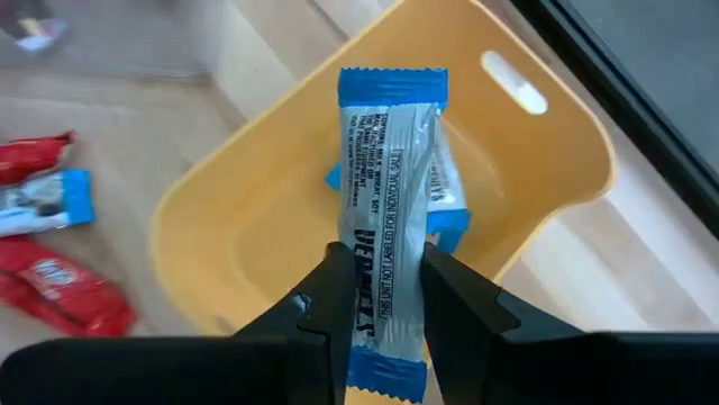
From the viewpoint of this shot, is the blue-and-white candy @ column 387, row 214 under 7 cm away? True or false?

false

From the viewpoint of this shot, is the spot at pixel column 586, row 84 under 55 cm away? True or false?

true

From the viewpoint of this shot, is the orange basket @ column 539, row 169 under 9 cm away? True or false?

false

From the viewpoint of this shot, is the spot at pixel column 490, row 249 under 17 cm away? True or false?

false

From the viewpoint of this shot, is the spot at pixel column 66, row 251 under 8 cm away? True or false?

false

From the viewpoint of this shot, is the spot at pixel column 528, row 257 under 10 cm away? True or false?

false

